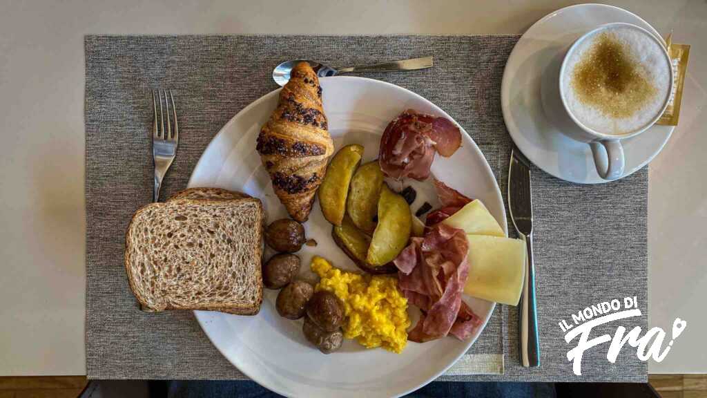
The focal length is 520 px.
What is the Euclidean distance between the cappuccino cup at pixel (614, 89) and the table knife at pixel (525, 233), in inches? approx. 5.3 in
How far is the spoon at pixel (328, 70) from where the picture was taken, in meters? approx. 0.440 m
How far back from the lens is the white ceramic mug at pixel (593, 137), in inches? approx. 15.6 in
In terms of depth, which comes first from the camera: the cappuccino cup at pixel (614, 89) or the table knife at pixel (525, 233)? the cappuccino cup
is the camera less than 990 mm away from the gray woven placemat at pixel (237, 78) yes
